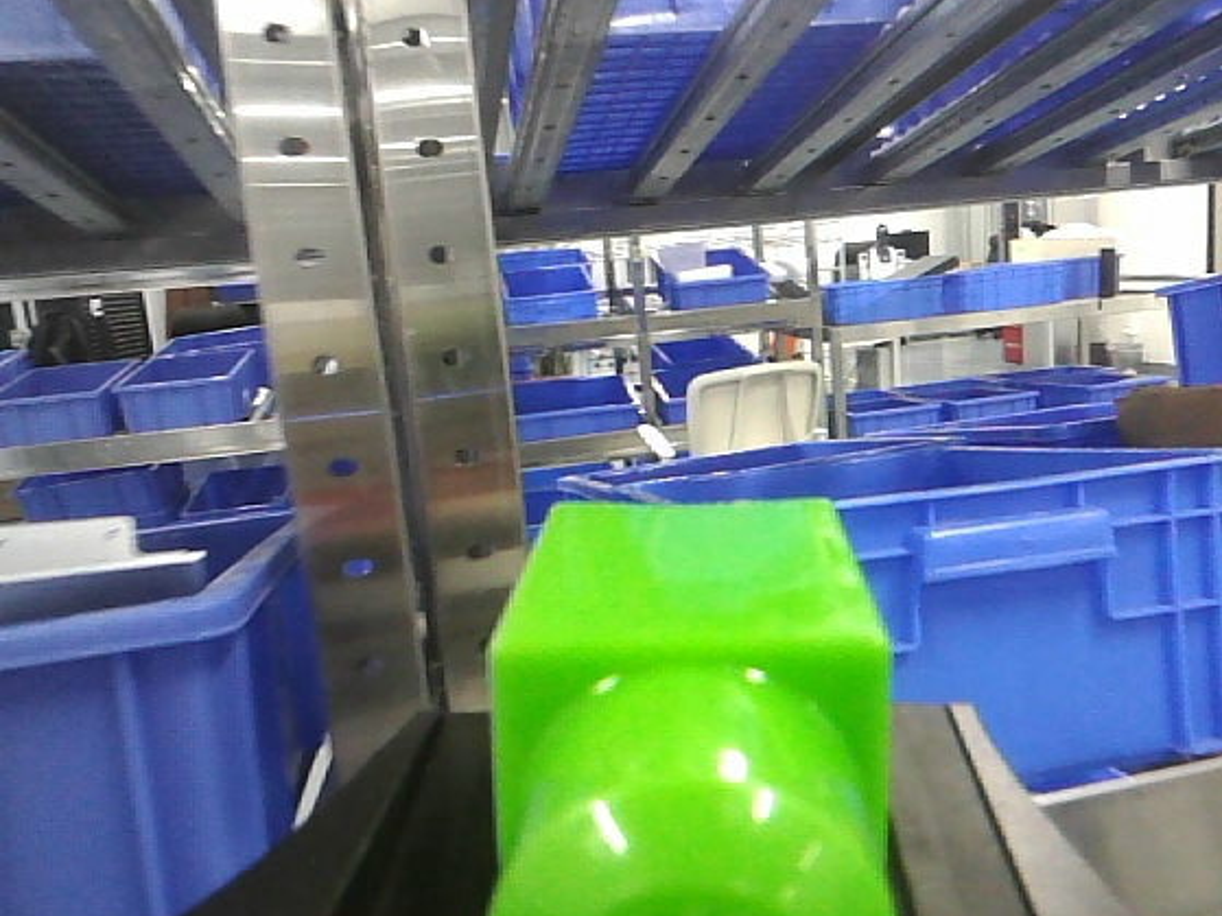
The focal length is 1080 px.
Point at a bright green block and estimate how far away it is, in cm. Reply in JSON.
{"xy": [683, 630], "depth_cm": 8.5}
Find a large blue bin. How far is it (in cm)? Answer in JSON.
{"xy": [1072, 573], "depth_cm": 56.6}
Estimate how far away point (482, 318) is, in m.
0.504
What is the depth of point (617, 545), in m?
0.105
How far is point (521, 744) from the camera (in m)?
0.085
